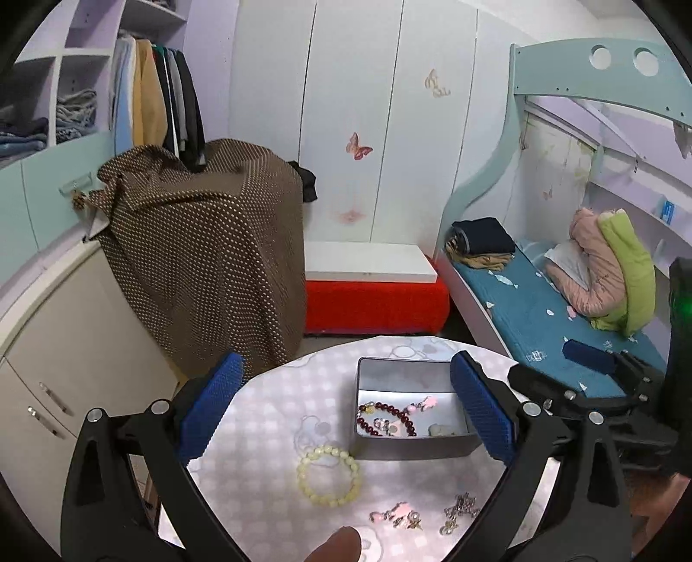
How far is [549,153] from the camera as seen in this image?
110.9 centimetres

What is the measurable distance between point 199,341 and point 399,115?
48.10 inches

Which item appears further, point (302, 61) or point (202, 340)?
point (302, 61)

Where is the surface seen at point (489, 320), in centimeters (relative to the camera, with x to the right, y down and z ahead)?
(55.0, 16.2, 90.7)

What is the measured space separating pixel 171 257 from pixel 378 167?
3.249 ft

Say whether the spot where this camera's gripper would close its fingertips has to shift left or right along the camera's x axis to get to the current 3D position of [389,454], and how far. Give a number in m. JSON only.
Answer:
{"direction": "right", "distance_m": 0.042}

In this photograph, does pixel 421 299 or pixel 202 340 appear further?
pixel 421 299

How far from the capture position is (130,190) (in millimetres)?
487

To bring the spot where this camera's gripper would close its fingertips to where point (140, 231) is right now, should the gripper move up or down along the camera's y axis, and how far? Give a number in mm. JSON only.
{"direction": "up", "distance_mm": 153}

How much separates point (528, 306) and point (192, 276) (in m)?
1.220

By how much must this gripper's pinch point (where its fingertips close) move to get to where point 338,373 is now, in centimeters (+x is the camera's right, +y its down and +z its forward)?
(-1.0, 8.9, 20.1)

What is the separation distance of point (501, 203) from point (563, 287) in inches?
23.24

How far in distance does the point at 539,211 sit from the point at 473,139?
0.674 m

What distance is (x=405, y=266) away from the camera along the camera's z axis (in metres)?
1.217

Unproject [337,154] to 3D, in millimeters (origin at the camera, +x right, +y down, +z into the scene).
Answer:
(-40, -578, 1146)

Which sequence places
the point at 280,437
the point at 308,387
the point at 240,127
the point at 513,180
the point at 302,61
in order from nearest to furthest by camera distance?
the point at 280,437 < the point at 308,387 < the point at 302,61 < the point at 240,127 < the point at 513,180

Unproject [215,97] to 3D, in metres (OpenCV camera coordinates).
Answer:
(-0.582, -0.802, 0.868)

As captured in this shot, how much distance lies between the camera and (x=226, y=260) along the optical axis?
53.6 cm

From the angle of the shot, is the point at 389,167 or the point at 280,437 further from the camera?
the point at 389,167

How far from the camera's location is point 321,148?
1.125 m

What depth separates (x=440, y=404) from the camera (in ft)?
0.960

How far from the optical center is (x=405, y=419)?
0.273m

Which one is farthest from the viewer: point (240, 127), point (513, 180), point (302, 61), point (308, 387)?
point (513, 180)

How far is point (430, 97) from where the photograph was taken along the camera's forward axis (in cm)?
100.0

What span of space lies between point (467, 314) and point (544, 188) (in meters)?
1.004

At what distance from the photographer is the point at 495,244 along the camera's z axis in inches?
44.90

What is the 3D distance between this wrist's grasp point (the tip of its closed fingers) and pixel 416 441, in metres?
0.144
